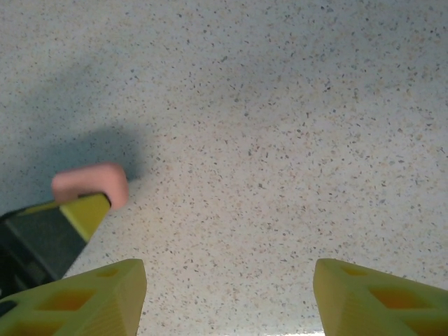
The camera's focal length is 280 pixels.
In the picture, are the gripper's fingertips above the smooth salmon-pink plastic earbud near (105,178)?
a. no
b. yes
a
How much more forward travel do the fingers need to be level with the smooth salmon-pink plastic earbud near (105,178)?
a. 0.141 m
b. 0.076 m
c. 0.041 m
a
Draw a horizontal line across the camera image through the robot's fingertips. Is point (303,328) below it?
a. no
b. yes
b
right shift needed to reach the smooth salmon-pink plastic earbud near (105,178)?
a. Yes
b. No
b
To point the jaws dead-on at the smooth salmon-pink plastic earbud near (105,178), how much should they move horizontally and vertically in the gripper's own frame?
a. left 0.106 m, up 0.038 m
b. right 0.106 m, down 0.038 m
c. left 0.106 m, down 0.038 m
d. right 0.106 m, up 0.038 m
c
